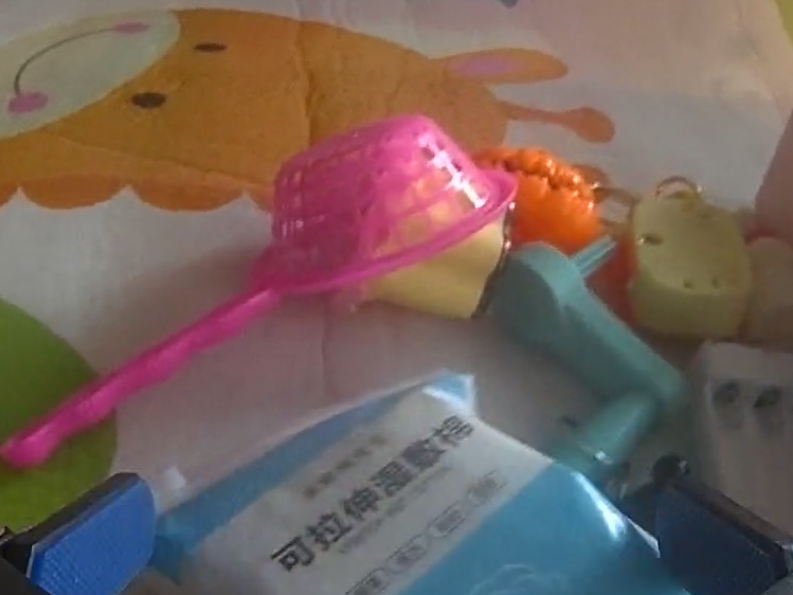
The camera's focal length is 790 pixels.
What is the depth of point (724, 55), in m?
0.40
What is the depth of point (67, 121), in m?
0.30
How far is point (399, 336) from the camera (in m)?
0.24
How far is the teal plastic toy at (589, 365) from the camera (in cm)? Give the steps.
Real size ≈ 6.6 cm
Edges: (529, 243), (632, 450)
Size in pixels = √((632 - 529)² + (450 - 243)²) = 231 px
Distance from the camera = focal length · real size / size in pixels = 790 · 6.6 / 231 = 22.6 cm
